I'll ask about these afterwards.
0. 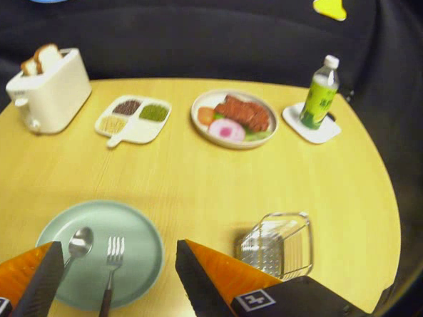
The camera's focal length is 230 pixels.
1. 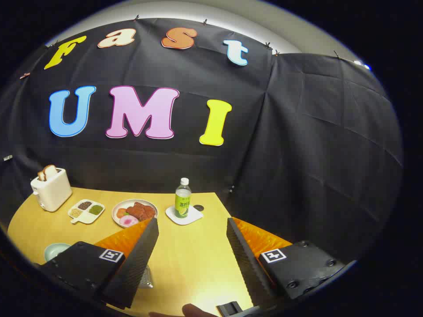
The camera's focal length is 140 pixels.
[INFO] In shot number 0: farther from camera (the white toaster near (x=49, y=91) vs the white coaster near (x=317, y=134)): the white coaster
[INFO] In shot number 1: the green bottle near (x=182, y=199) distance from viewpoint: 51 cm
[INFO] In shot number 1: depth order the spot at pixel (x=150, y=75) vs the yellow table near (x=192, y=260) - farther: the spot at pixel (x=150, y=75)
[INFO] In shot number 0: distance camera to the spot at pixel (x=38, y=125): 45 cm
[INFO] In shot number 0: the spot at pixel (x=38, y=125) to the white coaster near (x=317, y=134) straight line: 70 cm
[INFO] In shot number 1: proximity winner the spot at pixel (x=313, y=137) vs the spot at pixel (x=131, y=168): the spot at pixel (x=313, y=137)
